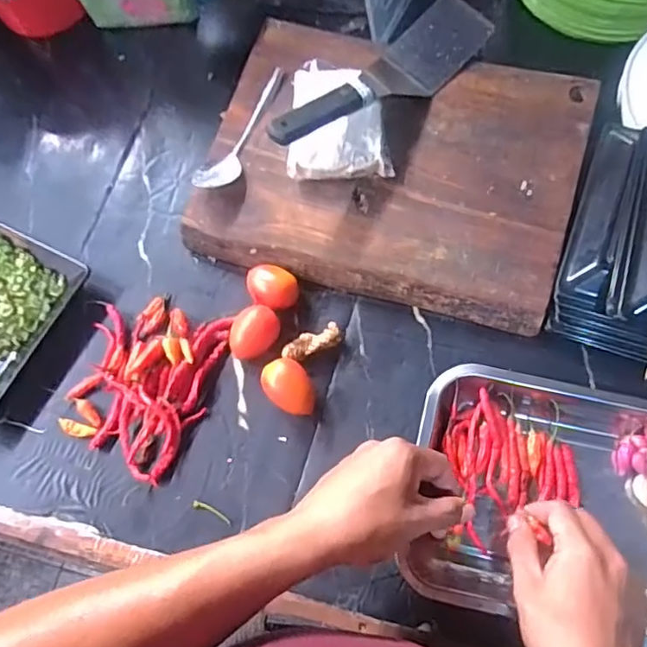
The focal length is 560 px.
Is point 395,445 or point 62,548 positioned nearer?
point 395,445

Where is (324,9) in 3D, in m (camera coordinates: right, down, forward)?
(0.005, -0.369, 0.714)

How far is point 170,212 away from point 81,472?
0.935 ft

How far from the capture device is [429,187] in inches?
22.53

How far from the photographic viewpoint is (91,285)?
0.612 metres

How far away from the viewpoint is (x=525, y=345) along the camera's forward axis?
21.12 inches

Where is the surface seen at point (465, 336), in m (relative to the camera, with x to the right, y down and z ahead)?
(0.141, 0.013, 0.549)

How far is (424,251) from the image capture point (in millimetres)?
549

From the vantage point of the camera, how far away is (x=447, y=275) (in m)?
0.538

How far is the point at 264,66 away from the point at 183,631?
559 millimetres

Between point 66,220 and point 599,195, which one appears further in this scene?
point 66,220

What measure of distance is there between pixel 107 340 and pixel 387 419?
291 millimetres

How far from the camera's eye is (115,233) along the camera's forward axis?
2.115 ft

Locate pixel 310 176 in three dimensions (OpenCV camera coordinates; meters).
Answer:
(-0.010, -0.144, 0.585)

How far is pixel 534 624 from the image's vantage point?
365 millimetres

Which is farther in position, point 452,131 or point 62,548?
point 452,131

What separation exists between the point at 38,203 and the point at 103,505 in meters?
0.345

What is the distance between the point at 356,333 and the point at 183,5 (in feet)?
1.459

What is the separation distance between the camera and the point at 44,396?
582 mm

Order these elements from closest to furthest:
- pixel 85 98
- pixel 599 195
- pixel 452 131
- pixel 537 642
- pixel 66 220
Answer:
1. pixel 537 642
2. pixel 599 195
3. pixel 452 131
4. pixel 66 220
5. pixel 85 98

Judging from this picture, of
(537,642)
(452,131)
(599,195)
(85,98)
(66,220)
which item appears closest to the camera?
(537,642)

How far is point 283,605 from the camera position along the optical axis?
482 mm

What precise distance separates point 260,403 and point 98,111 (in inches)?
16.14
